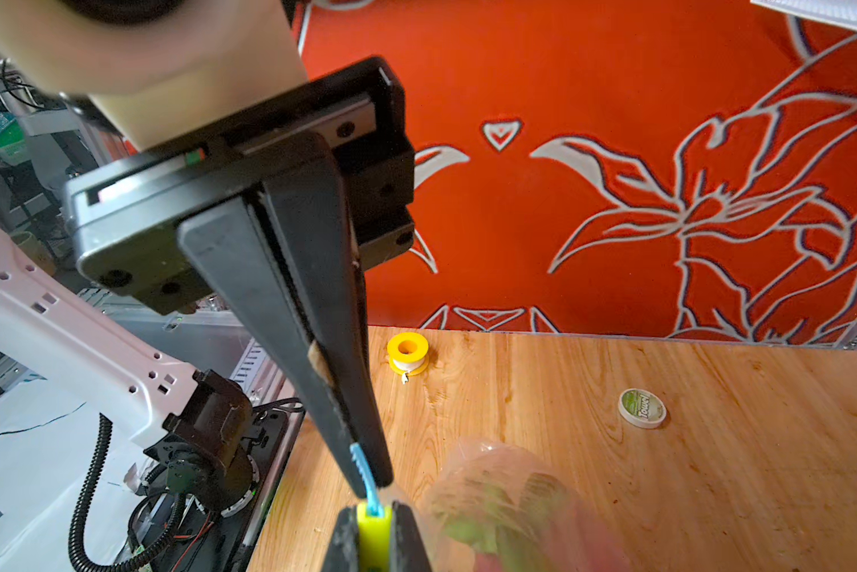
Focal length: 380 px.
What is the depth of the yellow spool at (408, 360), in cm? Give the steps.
True size ≈ 6.0 cm
Endpoints: (408, 332), (408, 376)
Size in pixels = 376 - 332 = 44 px
Distance from the camera = focal length · true size / size in pixels = 380 · 6.0 / 44 = 51.8 cm
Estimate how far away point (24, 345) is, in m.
0.28
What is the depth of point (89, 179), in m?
0.14
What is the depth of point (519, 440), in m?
0.45
